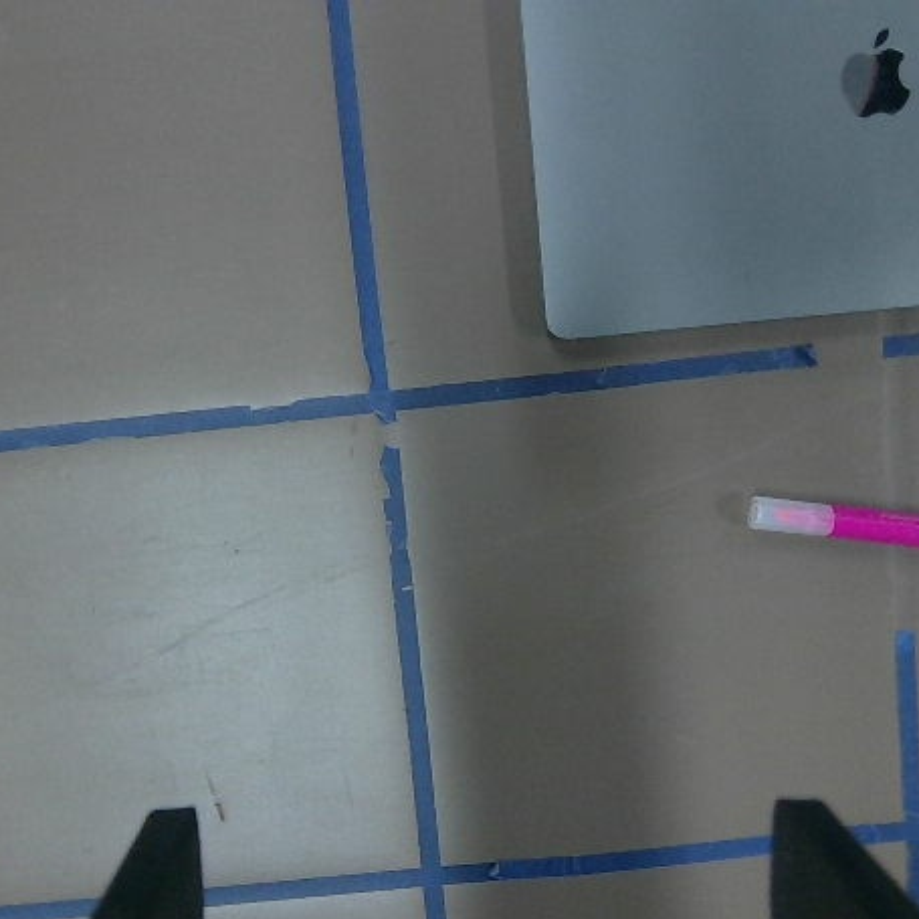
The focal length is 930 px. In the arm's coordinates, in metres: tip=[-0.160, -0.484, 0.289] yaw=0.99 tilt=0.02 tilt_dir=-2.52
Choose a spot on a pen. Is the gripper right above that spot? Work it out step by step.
Pen: at (889, 526)
Where the gripper would land: (445, 546)
Offset right in the image ≈ 0.209 m
Offset up in the image ≈ 0.009 m
Image right, in the arm's axes = (cos(yaw), sin(yaw)) = (cos(0.99), sin(0.99)) = (0.549, 0.836)
Image up, in the arm's axes = (-sin(yaw), cos(yaw)) = (-0.836, 0.549)
Move = offset right × image right + offset up × image up = 0.209 × (0.549, 0.836) + 0.009 × (-0.836, 0.549) = (0.107, 0.180) m
New position = tip + move = (-0.160, -0.484) + (0.107, 0.180) = (-0.053, -0.304) m
Length of the move = √(0.107² + 0.180²) = 0.209 m
Lined up (within 0.02 m)? 0.209 ≥ 0.02, so no
